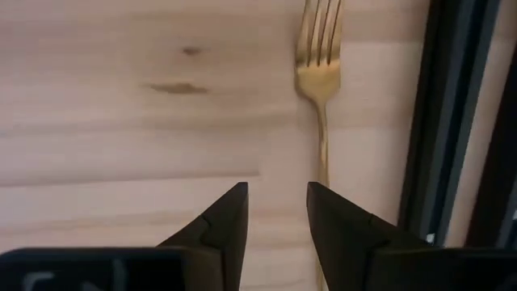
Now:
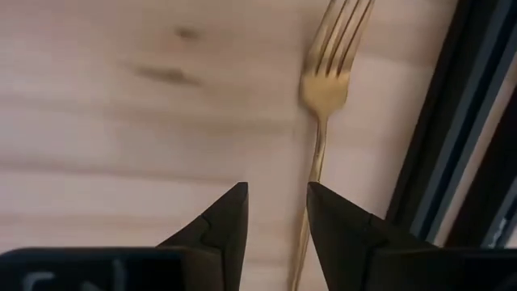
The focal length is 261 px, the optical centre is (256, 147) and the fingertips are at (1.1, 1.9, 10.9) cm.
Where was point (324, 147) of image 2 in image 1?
[327, 132]
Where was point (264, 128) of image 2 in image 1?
[270, 122]
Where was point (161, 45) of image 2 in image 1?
[171, 64]
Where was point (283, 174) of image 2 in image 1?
[293, 163]
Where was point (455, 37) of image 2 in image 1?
[437, 10]
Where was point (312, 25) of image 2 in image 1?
[296, 24]
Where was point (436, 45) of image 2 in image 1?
[421, 20]
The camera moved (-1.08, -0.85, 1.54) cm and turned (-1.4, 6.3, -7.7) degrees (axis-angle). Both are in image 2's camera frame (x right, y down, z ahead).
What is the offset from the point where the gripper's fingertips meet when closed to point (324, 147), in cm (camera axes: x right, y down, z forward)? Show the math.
Match in image 1: (327, 132)
Lens distortion: small
Corrected for the turn = (327, 132) rotated by (1.4, -6.3, 7.7) degrees = (299, 134)
Shift in x = 299 − 324 = -25 px
Pixels from centre = 299 − 256 = 43 px
Depth = (focal length × move right − pixels from centre × move ahead) / shift = (261 × (-1.08) − 43 × 1.54) / (-25) = (-281.88 − 66.22) / (-25) = -348.1 / (-25) = 13.9 cm
Right of the camera = (x − centre x) × depth / focal length = (324 − 256) × 13.9 / 261 = 3.6 cm
Down from the camera = (y − centre y) × depth / focal length = (147 − 147) × 13.9 / 261 = 0.0 cm
From the fingertips = (right, down, depth) − fingertips = (3.6, 0.0, 13.9) − (1.1, 1.9, 10.9) = (2.5, -1.9, 3.0) cm
Between the fingers? no
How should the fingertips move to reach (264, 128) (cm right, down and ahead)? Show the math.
Match in image 1: (270, 122)
Lens distortion: small
Corrected for the turn = (270, 122) rotated by (1.4, -6.3, 7.7) degrees = (245, 116)
Shift in x = 245 − 264 = -19 px
Pixels from centre = 245 − 256 = -11 px
Depth = (focal length × move right − pixels from centre × move ahead) / shift = (261 × (-1.08) − (-11) × 1.54) / (-19) = (-281.88 − (-16.94)) / (-19) = -264.94 / (-19) = 13.9 cm
Right of the camera = (x − centre x) × depth / focal length = (264 − 256) × 13.9 / 261 = 0.4 cm
Down from the camera = (y − centre y) × depth / focal length = (128 − 147) × 13.9 / 261 = -1.0 cm
From the fingertips = (right, down, depth) − fingertips = (0.4, -1.0, 13.9) − (1.1, 1.9, 10.9) = (-0.7, -2.9, 3.0) cm
Between the fingers? no
